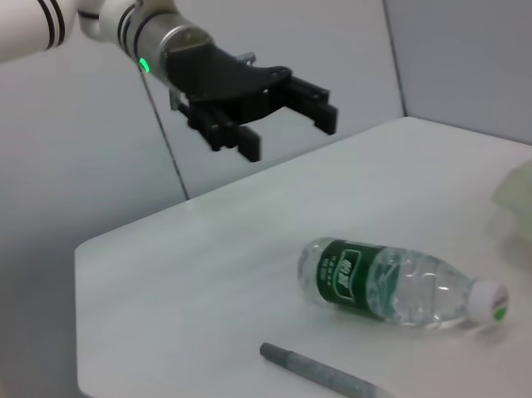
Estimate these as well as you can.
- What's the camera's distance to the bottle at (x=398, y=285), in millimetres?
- Approx. 451 mm
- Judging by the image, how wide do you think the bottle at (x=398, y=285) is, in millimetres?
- Approx. 60 mm
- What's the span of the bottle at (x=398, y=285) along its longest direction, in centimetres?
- Approx. 17.9 cm
